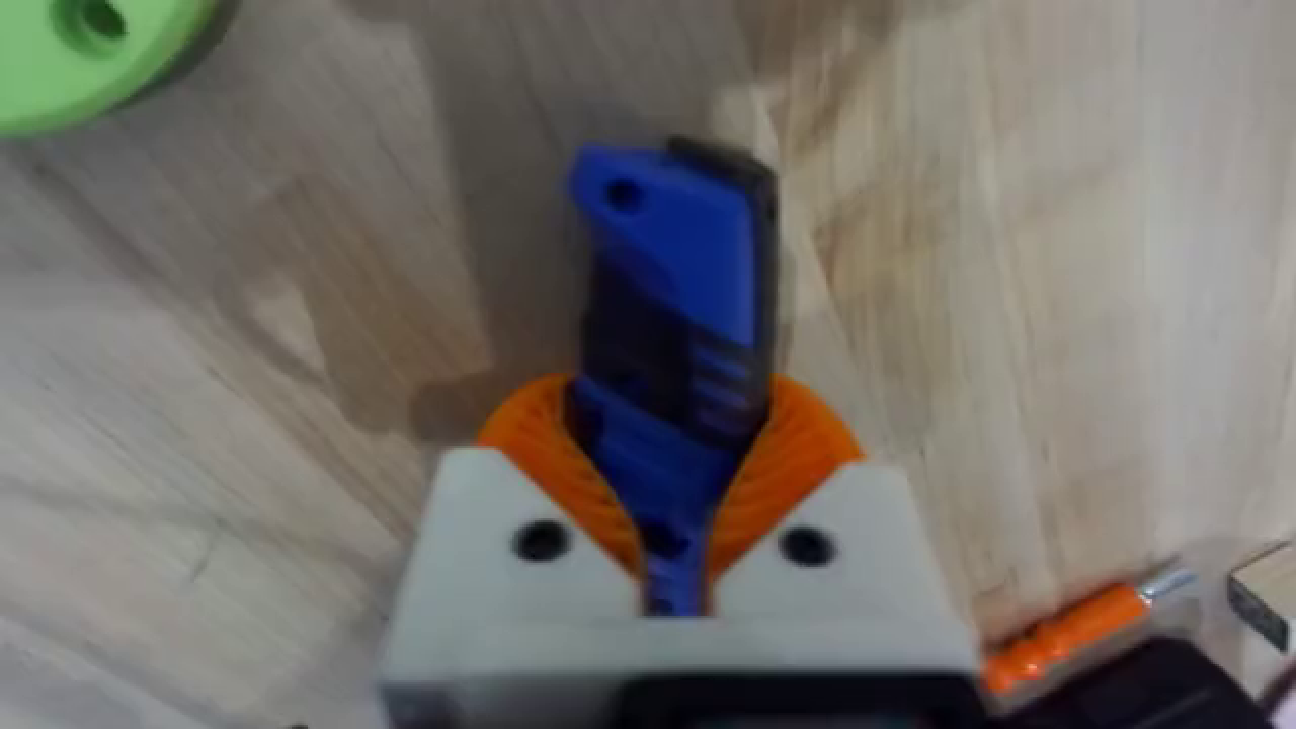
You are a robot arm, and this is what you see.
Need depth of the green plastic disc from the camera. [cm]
11.7 centimetres
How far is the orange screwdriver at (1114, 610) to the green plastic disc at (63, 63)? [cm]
37.4 centimetres
